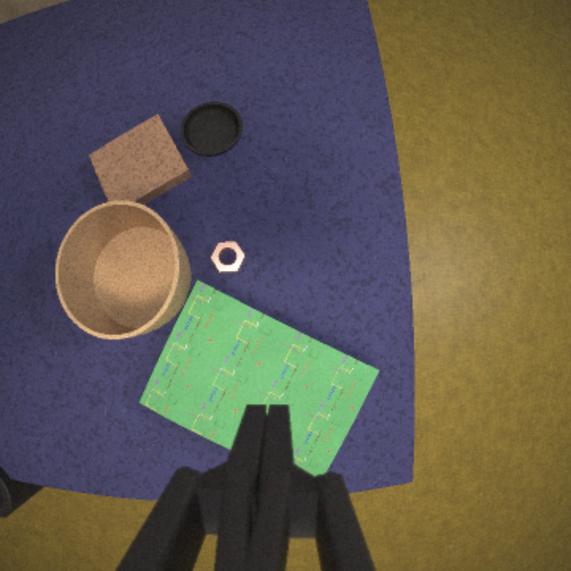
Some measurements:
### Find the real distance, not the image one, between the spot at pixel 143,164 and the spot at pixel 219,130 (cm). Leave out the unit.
10.3

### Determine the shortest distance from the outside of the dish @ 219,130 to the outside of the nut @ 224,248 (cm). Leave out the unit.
10.8

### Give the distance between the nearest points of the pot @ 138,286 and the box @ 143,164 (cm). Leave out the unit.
1.2

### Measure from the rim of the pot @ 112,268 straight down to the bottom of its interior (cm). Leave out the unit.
7.7

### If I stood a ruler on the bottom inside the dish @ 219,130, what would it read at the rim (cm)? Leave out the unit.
1.3

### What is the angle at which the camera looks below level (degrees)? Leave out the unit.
83

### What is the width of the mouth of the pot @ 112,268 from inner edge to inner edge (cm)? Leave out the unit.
12.5

